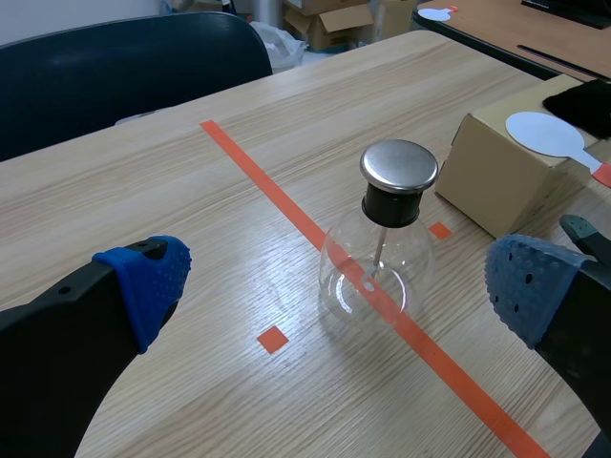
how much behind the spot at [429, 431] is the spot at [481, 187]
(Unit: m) 0.109 metres.
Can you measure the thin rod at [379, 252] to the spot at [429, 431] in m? 0.141 metres.
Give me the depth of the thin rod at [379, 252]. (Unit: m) 0.269 metres.
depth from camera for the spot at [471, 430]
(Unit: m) 0.279 metres.
